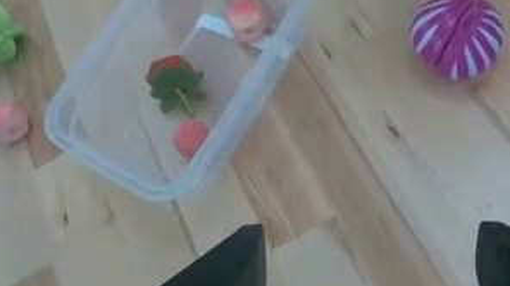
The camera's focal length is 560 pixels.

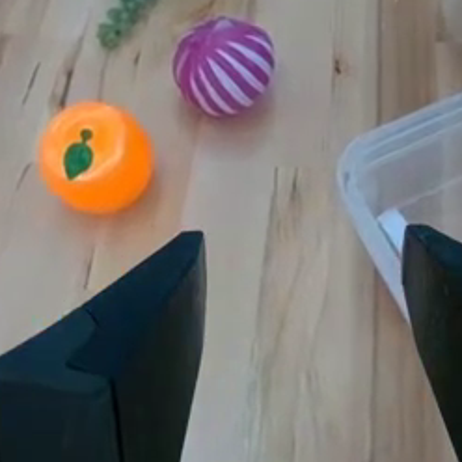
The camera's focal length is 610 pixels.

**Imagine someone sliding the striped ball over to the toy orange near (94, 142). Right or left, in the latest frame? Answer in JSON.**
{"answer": "left"}

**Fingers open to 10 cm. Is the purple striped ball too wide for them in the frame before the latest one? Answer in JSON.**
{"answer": false}

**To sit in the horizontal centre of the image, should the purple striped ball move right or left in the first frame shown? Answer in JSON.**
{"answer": "left"}

